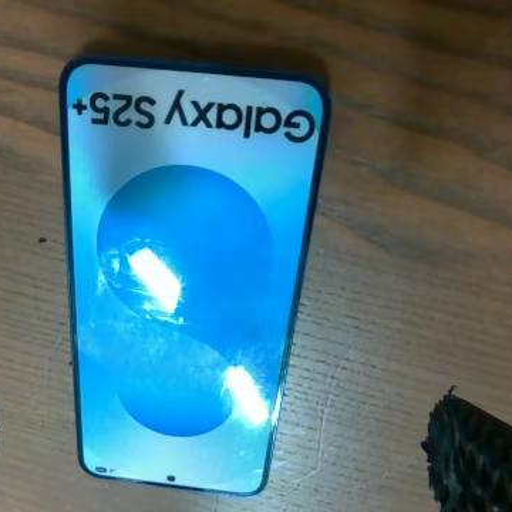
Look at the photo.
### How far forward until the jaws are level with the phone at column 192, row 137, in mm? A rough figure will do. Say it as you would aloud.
sixty-one millimetres

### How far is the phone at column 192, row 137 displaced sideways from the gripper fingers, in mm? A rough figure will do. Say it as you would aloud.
five millimetres left

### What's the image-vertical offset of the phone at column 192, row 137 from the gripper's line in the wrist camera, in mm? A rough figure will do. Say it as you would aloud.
forty-five millimetres up

